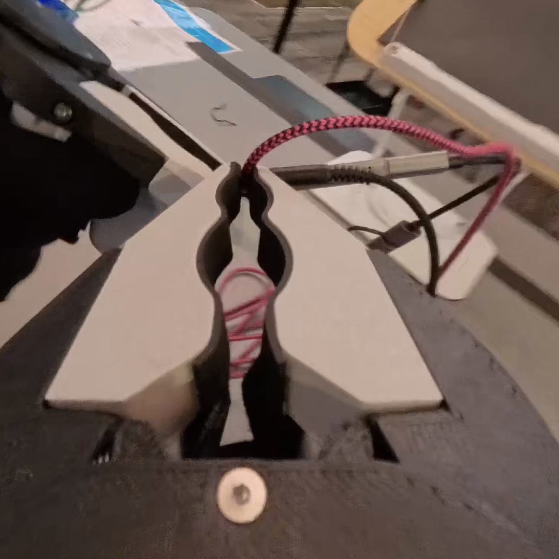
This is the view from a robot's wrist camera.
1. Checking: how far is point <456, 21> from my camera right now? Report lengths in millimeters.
396 millimeters
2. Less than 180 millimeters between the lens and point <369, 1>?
No
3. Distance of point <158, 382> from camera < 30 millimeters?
No
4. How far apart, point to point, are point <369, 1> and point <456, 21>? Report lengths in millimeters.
96 millimeters
